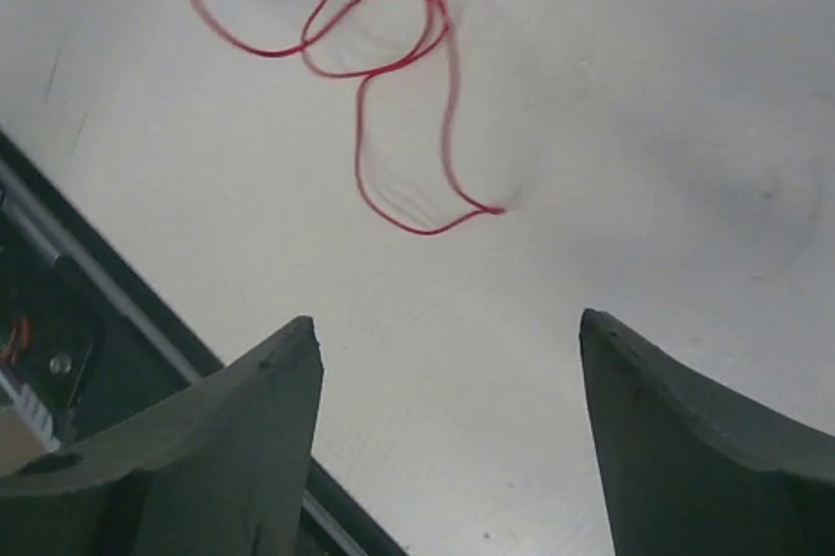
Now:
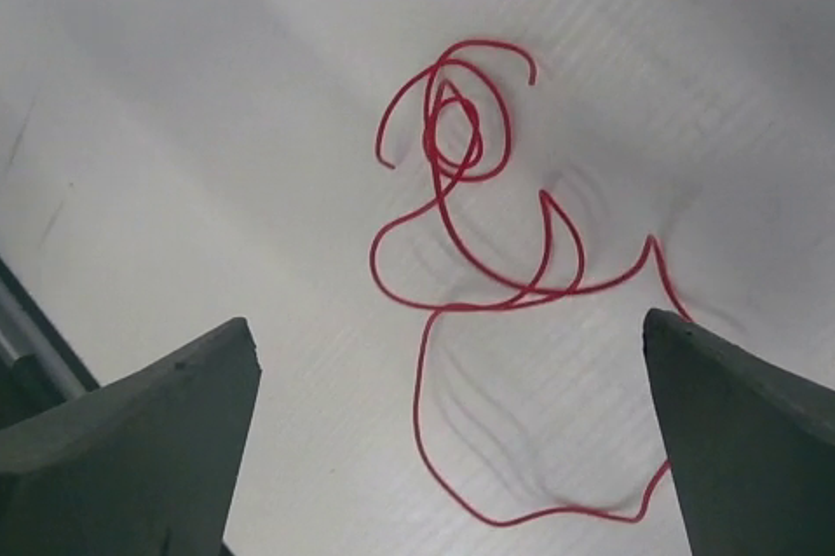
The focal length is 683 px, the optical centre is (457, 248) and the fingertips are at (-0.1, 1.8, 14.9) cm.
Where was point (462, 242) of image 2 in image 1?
[369, 24]
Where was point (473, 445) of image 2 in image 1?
[405, 203]
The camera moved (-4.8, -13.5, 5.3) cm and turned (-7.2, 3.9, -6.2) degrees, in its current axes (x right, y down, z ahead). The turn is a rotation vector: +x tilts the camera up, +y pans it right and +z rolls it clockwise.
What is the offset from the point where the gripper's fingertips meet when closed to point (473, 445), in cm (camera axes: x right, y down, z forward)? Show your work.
Match in image 1: (405, 203)
Lens distortion: small
Without the rotation = (405, 203) rotated by (7.2, -3.9, 6.2) degrees = (367, 107)
Disparity in y = 107 - 445 = -338 px
Pixels from centre = 107 - 248 = -141 px
Depth = (focal length · move down - pixels from centre · move ahead) / disparity = (683 · (-13.5) - (-141) · 5.3) / (-338) = (-9220.5 - (-747.3)) / (-338) = -8473.2 / (-338) = 25.1 cm
Right of the camera = (x - centre x) · depth / focal length = (473 - 457) · 25.1 / 683 = 0.6 cm
Down from the camera = (y - centre y) · depth / focal length = (445 - 248) · 25.1 / 683 = 7.2 cm
Offset = (right, down, depth) - fingertips = (0.6, 7.2, 25.1) - (-0.1, 1.8, 14.9) = (0.7, 5.4, 10.2) cm
Between the fingers? no
